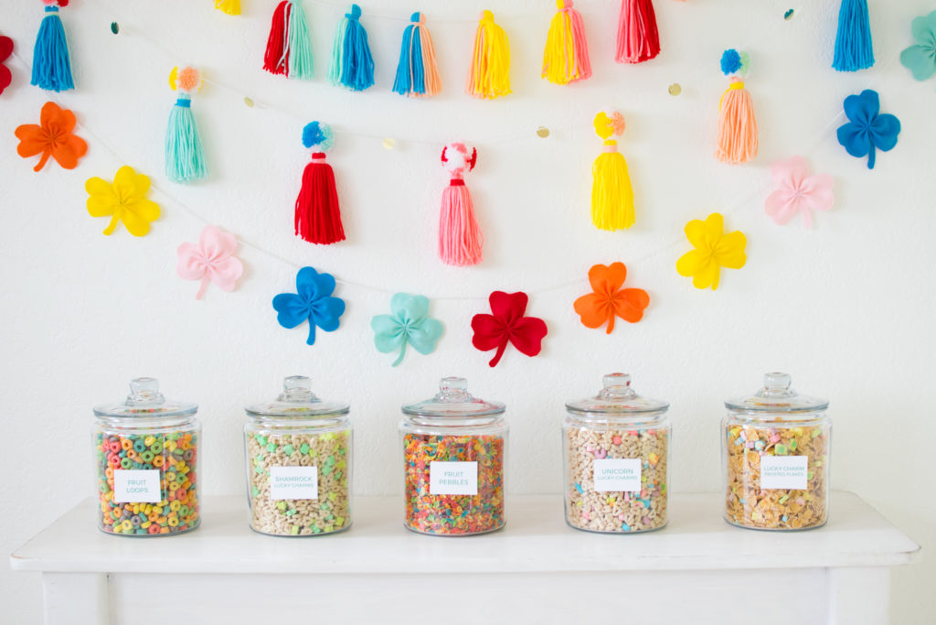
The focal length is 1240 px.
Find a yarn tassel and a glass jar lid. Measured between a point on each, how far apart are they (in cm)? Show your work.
Yarn tassel: pixel (318, 192), depth ≈ 180.2 cm
Glass jar lid: pixel (145, 403), depth ≈ 168.9 cm
Difference across the image ≈ 37.1 cm
Depth difference = 180.2 - 168.9 = 11.3 cm
Total distance = √(difference across the image² + depth difference²) = √(37.1² + 11.3²) = 38.8 cm
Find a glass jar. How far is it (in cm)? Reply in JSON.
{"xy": [298, 464], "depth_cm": 163.6}
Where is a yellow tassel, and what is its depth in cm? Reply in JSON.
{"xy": [611, 178], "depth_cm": 181.4}
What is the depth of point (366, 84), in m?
1.807
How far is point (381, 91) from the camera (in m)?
1.838
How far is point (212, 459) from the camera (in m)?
1.846
